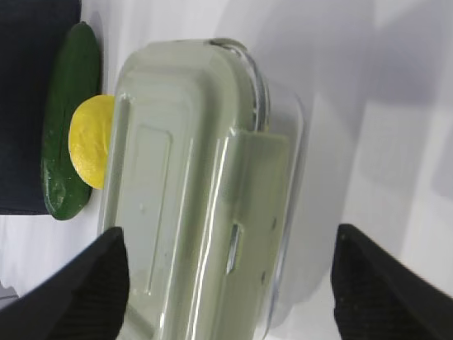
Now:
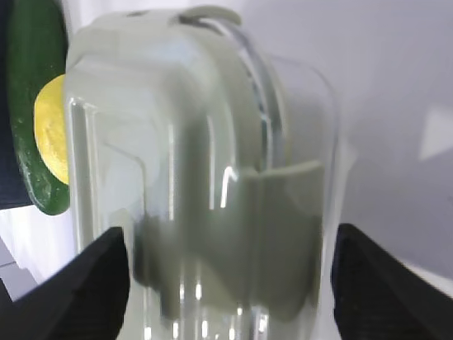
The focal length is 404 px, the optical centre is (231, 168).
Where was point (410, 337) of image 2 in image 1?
on the gripper
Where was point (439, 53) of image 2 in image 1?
[369, 87]
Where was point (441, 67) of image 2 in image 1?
[370, 95]
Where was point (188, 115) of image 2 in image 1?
[209, 97]
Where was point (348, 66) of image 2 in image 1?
[315, 95]
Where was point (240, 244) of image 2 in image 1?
[232, 179]
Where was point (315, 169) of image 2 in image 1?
[284, 142]
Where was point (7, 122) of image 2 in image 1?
[36, 135]
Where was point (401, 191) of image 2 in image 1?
[343, 179]
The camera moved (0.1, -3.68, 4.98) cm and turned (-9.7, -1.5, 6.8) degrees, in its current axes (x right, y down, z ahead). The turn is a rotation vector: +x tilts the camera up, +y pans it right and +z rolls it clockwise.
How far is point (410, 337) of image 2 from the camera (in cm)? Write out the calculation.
In image 1: it moves with the camera, so can't triangulate
Depth by eye ≈ 7.2 cm
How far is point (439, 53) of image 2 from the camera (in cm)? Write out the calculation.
In image 1: (369, 87)
Lens distortion: small
Corrected for the turn = (369, 87) rotated by (9.7, 1.5, -6.8) degrees = (373, -6)
Shift in x = 373 - 439 = -66 px
Pixels from centre = 373 - 231 = 142 px
Depth = (focal length * move right - pixels from centre * move ahead) / shift = (404 * 0.1 - 142 * 4.98) / (-66) = (40.4 - 707.16) / (-66) = -666.76 / (-66) = 10.1 cm
